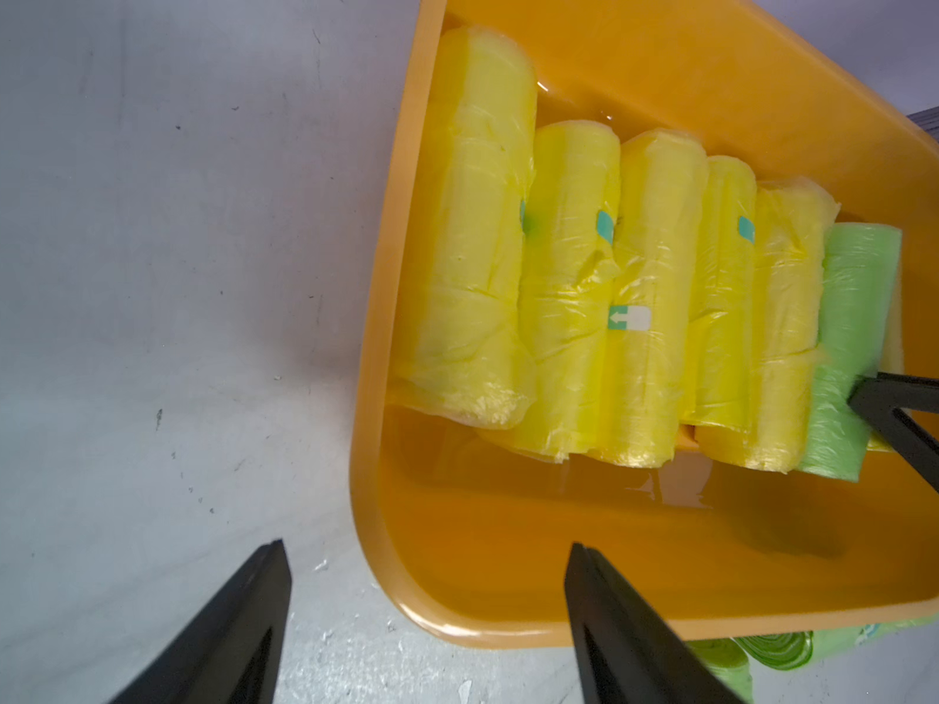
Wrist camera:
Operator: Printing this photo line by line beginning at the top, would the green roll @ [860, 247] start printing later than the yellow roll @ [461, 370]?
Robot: no
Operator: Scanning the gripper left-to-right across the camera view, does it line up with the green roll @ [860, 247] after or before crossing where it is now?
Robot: after
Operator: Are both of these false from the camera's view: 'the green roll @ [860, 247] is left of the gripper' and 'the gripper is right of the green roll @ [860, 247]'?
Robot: yes
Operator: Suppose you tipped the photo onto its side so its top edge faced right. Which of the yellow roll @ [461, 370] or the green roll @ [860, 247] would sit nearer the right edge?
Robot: the green roll
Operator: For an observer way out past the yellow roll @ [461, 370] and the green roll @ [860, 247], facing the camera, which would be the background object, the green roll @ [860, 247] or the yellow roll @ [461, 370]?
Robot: the yellow roll
